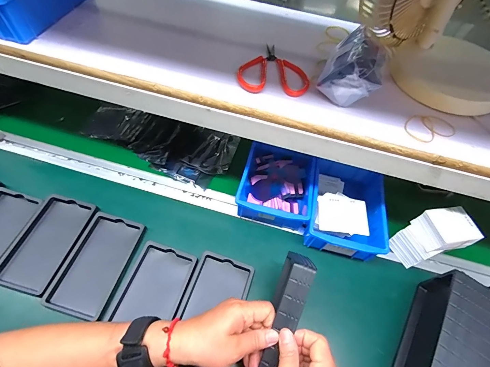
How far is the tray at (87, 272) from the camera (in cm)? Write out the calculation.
Opposite edges: (118, 217), (67, 314)
True size across the view ≈ 17.9 cm
Apparent size = √((118 − 67)² + (314 − 217)²) = 110 px
Focal length ≈ 270 px
Distance = focal length × true size ÷ apparent size = 270 × 17.9 ÷ 110 = 43.9 cm
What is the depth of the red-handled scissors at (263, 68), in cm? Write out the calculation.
Opposite edges: (236, 77), (307, 77)
True size across the view ≈ 10.7 cm
Apparent size = 307 − 236 = 71 px
Distance = focal length × true size ÷ apparent size = 270 × 10.7 ÷ 71 = 40.7 cm
